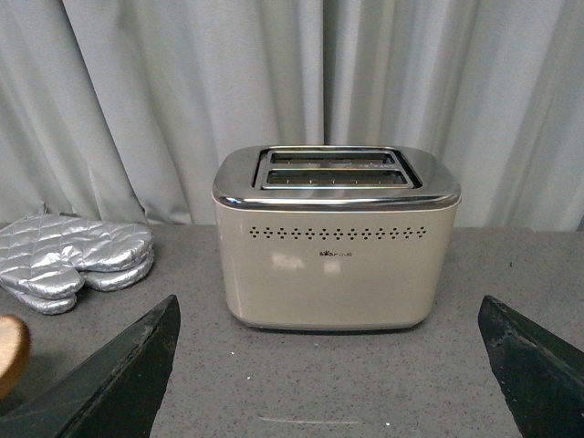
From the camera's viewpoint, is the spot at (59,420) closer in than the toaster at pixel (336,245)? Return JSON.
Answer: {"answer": true}
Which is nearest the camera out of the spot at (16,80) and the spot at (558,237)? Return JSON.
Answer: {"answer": "spot at (16,80)"}
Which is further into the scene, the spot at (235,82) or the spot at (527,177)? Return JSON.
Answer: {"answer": "spot at (527,177)"}
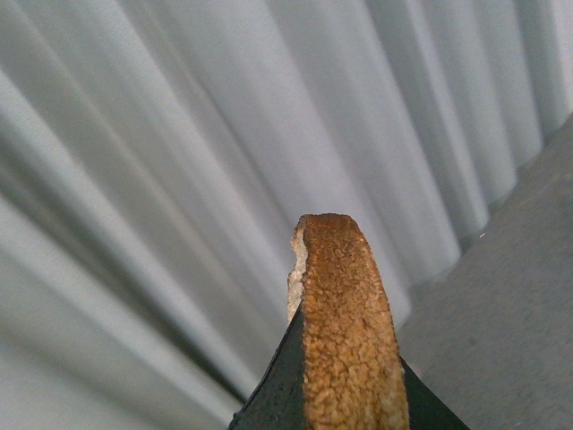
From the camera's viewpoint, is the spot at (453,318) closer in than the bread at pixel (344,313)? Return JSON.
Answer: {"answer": false}
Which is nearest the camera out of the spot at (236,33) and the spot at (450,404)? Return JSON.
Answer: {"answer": "spot at (236,33)"}
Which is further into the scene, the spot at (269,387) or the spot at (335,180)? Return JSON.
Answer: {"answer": "spot at (335,180)"}
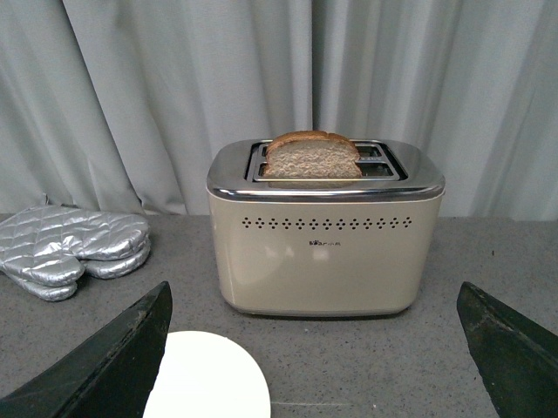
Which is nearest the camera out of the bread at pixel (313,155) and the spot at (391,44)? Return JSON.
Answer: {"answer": "bread at pixel (313,155)"}
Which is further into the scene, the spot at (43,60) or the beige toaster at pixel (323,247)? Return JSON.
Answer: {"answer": "spot at (43,60)"}
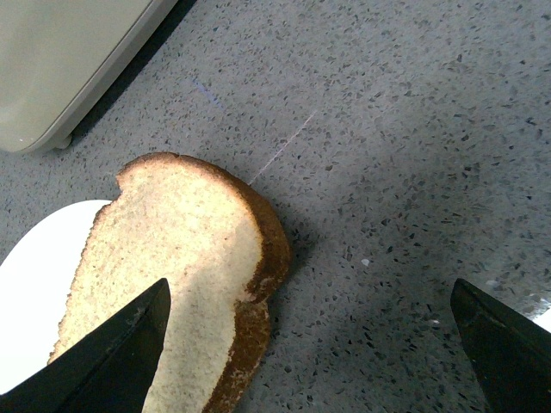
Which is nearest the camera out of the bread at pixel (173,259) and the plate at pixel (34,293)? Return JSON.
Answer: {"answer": "bread"}
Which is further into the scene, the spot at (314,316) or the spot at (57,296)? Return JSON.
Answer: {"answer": "spot at (57,296)"}
